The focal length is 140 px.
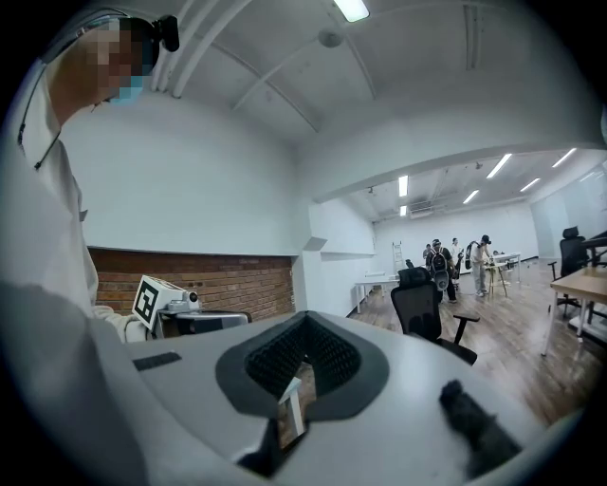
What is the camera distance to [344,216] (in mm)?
3571

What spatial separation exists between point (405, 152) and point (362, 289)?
3951 mm

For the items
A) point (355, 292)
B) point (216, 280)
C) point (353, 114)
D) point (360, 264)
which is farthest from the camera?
point (360, 264)

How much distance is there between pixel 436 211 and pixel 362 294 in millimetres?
5100

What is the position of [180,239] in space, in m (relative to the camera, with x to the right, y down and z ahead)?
(-0.855, -0.007, 0.803)

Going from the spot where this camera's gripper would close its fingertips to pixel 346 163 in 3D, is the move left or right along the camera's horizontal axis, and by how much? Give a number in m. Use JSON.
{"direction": "right", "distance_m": 0.521}

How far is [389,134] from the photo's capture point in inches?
52.34

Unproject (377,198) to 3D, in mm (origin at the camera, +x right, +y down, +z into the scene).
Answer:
(2613, -1515, 4773)

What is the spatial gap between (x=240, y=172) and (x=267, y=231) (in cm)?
66.5

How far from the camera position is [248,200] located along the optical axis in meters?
1.325

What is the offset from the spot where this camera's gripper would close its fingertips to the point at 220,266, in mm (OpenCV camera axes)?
(-731, 168, 1026)

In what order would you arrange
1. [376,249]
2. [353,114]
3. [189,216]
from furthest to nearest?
1. [376,249]
2. [353,114]
3. [189,216]

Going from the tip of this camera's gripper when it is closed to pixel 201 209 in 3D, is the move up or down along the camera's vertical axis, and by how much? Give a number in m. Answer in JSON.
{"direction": "up", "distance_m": 0.294}

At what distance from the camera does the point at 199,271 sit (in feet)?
3.217

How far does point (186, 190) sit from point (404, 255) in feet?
24.214

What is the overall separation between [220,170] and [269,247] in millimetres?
877

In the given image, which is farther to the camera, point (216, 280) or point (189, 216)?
point (216, 280)

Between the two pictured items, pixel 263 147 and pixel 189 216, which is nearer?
pixel 189 216

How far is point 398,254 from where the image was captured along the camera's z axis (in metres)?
5.945

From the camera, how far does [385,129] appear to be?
4.436 feet

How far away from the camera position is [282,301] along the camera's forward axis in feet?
5.377

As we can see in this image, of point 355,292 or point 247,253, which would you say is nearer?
point 247,253

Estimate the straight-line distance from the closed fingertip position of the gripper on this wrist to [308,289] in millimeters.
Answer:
1755

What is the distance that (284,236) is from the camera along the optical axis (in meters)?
1.660

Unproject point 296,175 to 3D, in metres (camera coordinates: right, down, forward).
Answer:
(-0.141, -1.005, 2.085)

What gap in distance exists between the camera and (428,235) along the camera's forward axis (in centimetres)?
523.2

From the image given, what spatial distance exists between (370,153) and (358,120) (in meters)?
0.615
